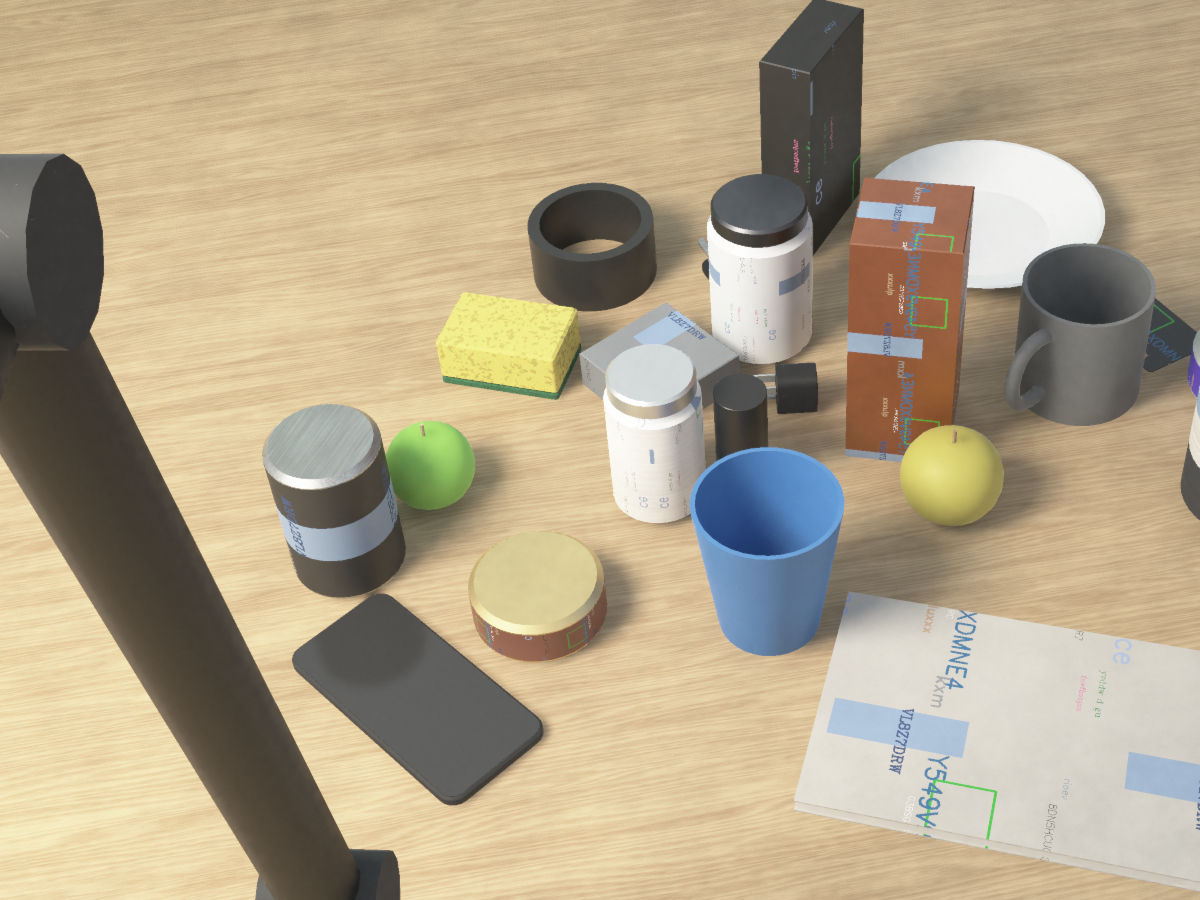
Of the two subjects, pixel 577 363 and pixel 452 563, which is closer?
pixel 452 563

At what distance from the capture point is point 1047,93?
153.9 cm

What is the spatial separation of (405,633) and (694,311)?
1.169 ft

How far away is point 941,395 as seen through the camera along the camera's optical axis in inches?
47.40

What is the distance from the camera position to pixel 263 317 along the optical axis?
141.5 centimetres

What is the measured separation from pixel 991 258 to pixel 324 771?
0.63 meters

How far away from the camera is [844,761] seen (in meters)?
1.08

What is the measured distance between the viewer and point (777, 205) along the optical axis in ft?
4.15

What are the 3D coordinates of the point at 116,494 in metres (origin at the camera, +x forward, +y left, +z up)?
(0.596, 0.154, -0.014)

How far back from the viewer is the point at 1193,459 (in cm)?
118.3

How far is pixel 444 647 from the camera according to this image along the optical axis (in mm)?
1163

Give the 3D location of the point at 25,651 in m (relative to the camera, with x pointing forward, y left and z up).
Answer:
(1.199, 0.368, -0.129)

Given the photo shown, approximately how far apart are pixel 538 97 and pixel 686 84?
0.414ft

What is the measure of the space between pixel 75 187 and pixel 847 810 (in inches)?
26.04

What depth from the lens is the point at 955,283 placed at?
3.729ft

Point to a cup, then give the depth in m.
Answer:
(768, 522), 1.161 m

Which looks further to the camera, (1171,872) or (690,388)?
(690,388)

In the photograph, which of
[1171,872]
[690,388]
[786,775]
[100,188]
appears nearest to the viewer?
[1171,872]
